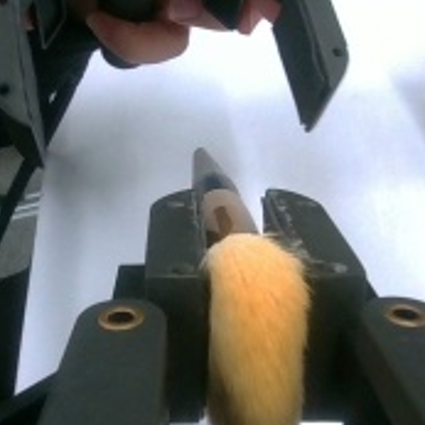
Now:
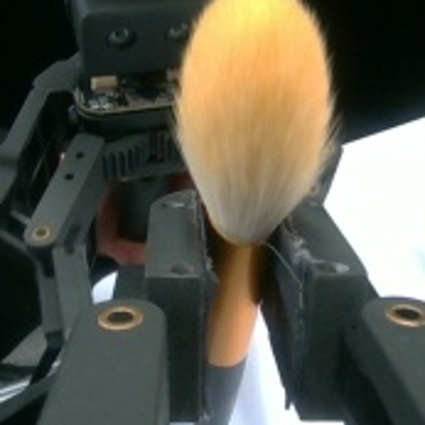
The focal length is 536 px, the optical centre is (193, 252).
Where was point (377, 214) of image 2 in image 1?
[382, 53]
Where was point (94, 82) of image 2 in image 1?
out of view
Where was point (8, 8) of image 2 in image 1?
out of view
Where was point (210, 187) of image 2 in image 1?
moved
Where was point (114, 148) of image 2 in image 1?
out of view
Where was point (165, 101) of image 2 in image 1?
out of view
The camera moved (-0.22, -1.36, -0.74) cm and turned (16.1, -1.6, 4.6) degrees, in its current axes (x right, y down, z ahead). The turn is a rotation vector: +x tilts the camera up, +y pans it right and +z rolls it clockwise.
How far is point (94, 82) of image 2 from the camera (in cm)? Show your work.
Match in image 1: out of view, so can't triangulate
Estimated depth ≈ 18.7 cm
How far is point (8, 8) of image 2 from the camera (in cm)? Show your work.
Match in image 1: out of view, so can't triangulate
Estimated depth ≈ 81.4 cm
